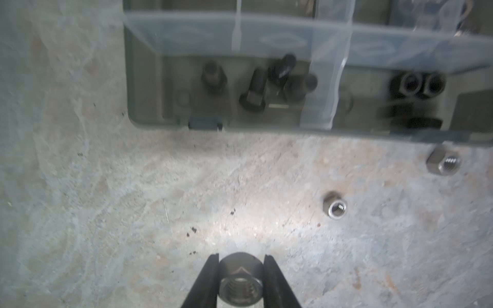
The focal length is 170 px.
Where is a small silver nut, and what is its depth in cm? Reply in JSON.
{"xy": [334, 203], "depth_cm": 18.9}
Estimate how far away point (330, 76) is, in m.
0.125
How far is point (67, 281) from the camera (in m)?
0.196
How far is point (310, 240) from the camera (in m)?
0.202
